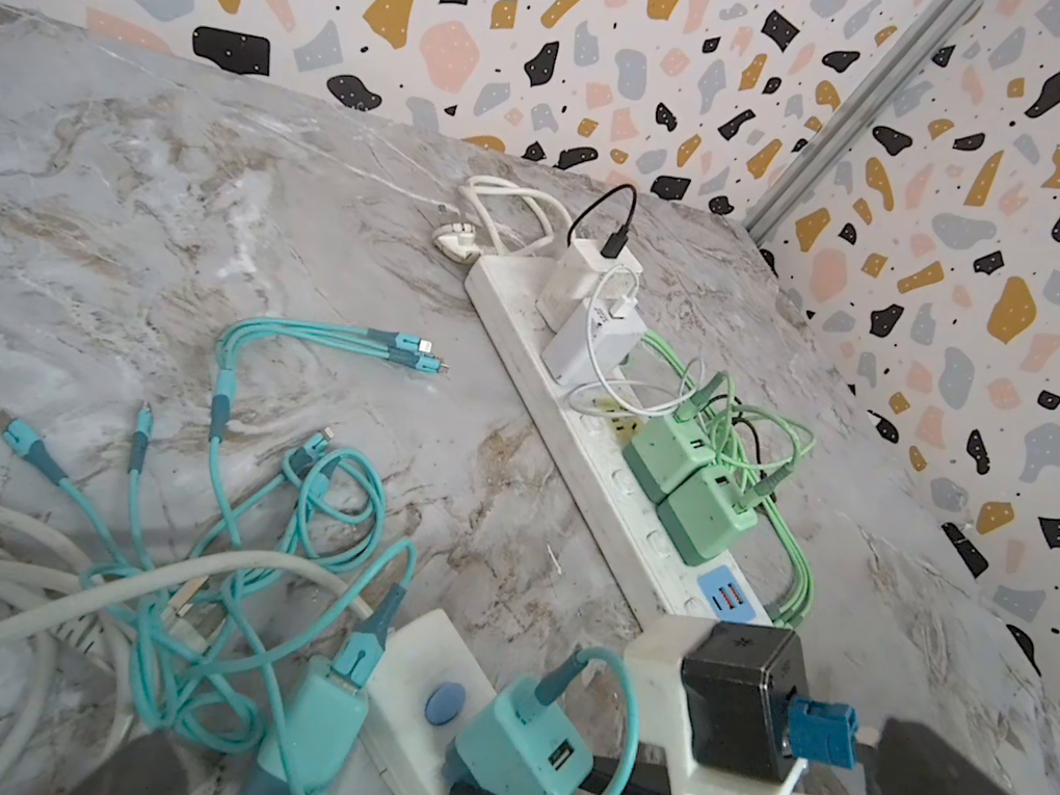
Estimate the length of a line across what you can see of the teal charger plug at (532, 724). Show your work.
True size ≈ 4.2 cm
Edge pixels: (499, 692), (586, 776)
Size in the image = √((586 − 499)² + (776 − 692)²) = 121 px
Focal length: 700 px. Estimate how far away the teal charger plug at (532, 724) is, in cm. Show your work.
Distance from the camera = focal length × true size / size in the image = 700 × 4.2 / 121 = 24.3 cm
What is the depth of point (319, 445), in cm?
36.3
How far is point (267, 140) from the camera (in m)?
0.504
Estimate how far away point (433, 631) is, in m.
0.315
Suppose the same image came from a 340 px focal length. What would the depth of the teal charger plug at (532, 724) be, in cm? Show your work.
Distance from the camera = focal length × true size / size in the image = 340 × 4.2 / 121 = 11.8 cm
